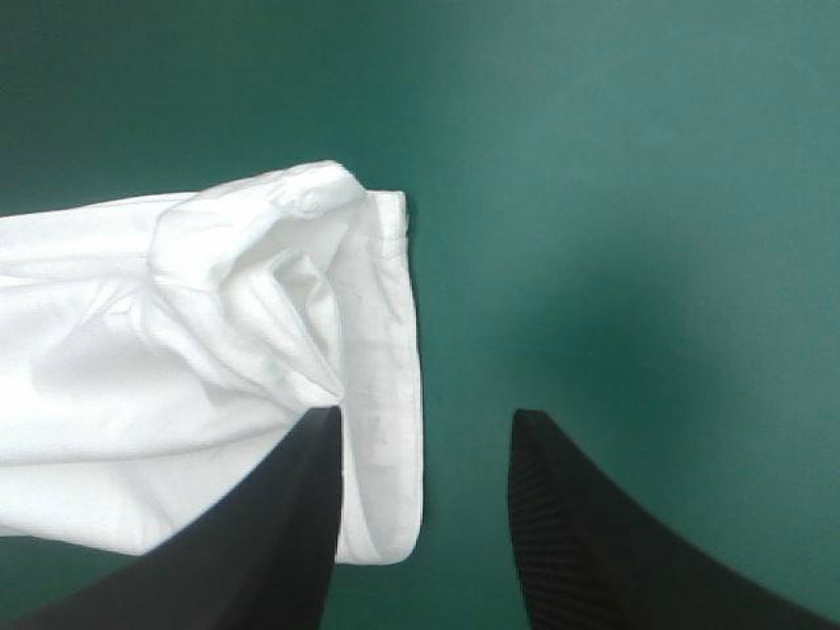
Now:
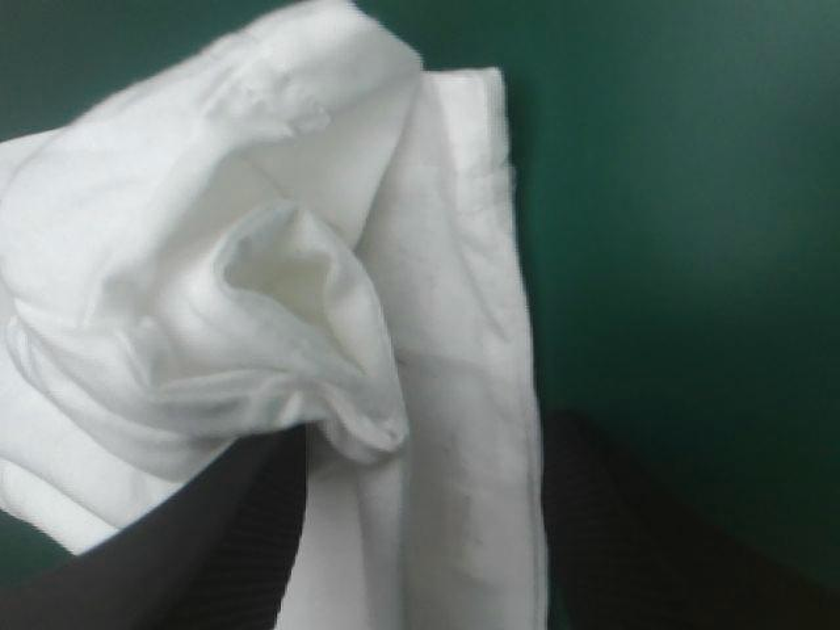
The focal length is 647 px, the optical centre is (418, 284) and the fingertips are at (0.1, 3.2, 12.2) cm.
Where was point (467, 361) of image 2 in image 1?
[379, 339]
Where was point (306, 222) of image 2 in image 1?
[306, 259]
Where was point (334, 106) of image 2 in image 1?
[325, 208]
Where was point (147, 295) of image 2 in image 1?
[223, 282]
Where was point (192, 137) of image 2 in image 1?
[261, 210]
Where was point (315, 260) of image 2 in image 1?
[307, 280]
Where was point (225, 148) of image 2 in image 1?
[276, 217]
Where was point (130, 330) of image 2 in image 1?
[219, 294]
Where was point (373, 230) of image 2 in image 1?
[331, 270]
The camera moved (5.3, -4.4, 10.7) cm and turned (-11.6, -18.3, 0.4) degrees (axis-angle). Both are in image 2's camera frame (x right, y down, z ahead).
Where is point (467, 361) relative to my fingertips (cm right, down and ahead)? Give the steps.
In image 1: (379, 339)
Lens distortion: small
Corrected for the turn = (379, 339) rotated by (11.6, 18.3, -0.4) degrees = (590, 206)
Shift in y = 206 - 361 = -155 px
Pixels from centre = 206 - 284 = -78 px
Depth = (focal length * move down - pixels from centre * move ahead) / shift = (647 * (-4.4) - (-78) * 10.7) / (-155) = (-2846.8 - (-834.6)) / (-155) = -2012.2 / (-155) = 13.0 cm
Right of the camera = (x - centre x) * depth / focal length = (467 - 418) * 13.0 / 647 = 1.0 cm
Down from the camera = (y - centre y) * depth / focal length = (361 - 284) * 13.0 / 647 = 1.5 cm
Offset = (right, down, depth) - fingertips = (1.0, 1.5, 13.0) - (0.1, 3.2, 12.2) = (0.9, -1.7, 0.8) cm
Would the fingertips close on that exact spot? maybe
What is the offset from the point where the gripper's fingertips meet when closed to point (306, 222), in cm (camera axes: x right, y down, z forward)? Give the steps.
In image 1: (306, 259)
Lens distortion: small
Corrected for the turn = (306, 259) rotated by (11.6, 18.3, -0.4) degrees = (514, 124)
Shift in x = 514 - 306 = 208 px
Pixels from centre = 514 - 418 = 96 px
Depth = (focal length * move right - pixels from centre * move ahead) / shift = (647 * 5.3 - 96 * 10.7) / 208 = (3429.1 - 1027.2) / 208 = 2401.9 / 208 = 11.5 cm
Right of the camera = (x - centre x) * depth / focal length = (306 - 418) * 11.5 / 647 = -2.0 cm
Down from the camera = (y - centre y) * depth / focal length = (222 - 284) * 11.5 / 647 = -1.1 cm
Offset = (right, down, depth) - fingertips = (-2.0, -1.1, 11.5) - (0.1, 3.2, 12.2) = (-2.1, -4.3, -0.7) cm
Would the fingertips close on that exact spot? no
